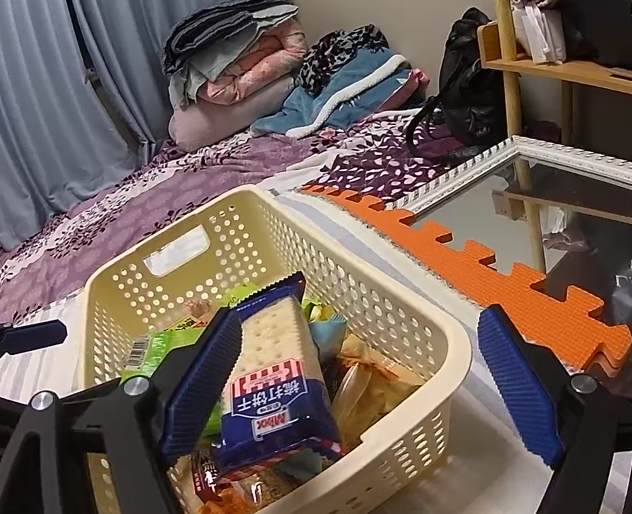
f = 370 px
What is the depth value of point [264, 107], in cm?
The camera is 132.2cm from point [264, 107].
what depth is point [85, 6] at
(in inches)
Estimated at 41.0in.
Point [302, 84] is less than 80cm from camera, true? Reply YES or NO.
NO
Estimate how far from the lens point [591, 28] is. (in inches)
Approximately 13.3in.
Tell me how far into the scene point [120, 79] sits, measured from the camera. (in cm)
It's roughly 127.4cm from the lens.
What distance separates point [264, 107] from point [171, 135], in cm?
About 49.0cm, straight-line.
